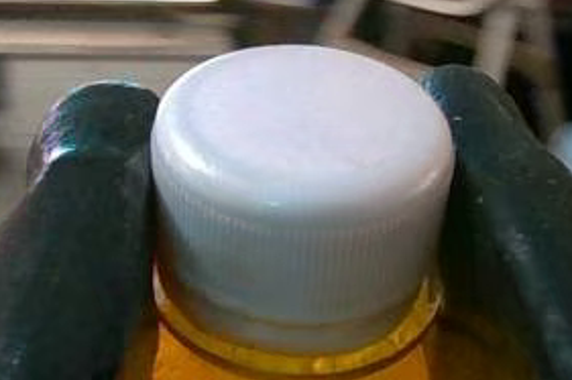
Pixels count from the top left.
How much jaw opening does the white ribbed cap require (cm)? Number only.
2.5

How far does the white ribbed cap at (300, 157) sit from the orange-juice bottle at (251, 350) (cm)? Number only.
1.9

Looking at this photo, what's the depth of the white ribbed cap (cm)? Number only.
7.0

How far into the scene is the orange-juice bottle, counting from the camera (cm)? Number only.
7.4

